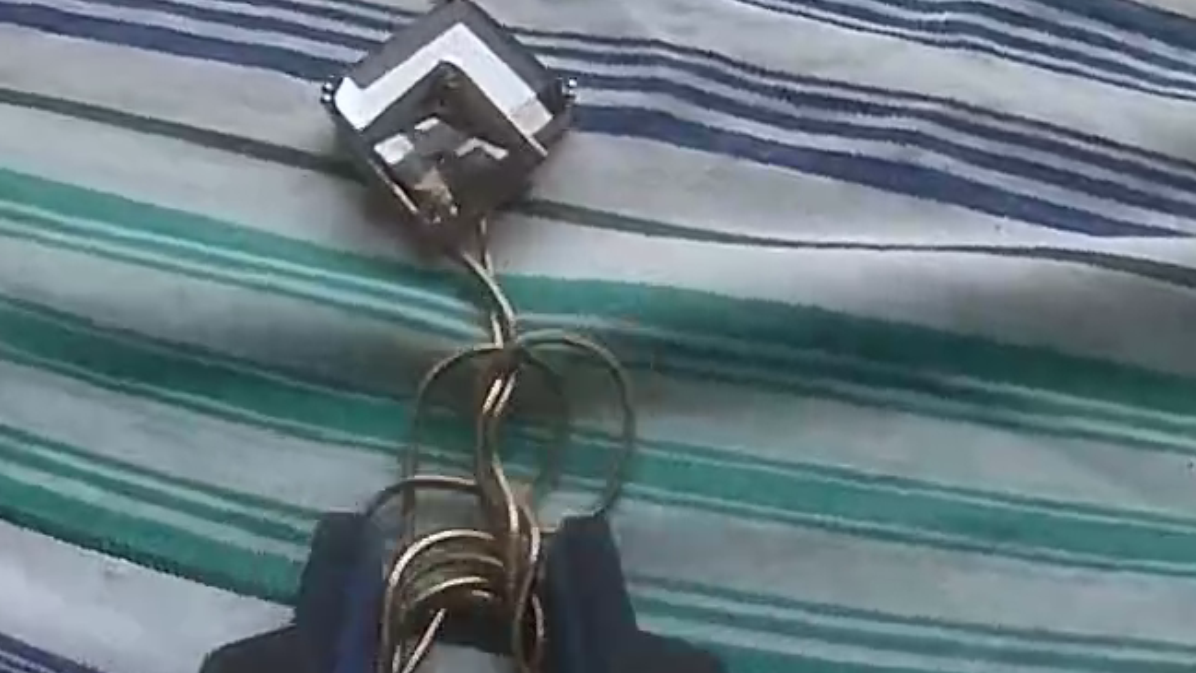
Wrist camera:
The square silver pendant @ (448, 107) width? ~1 inch
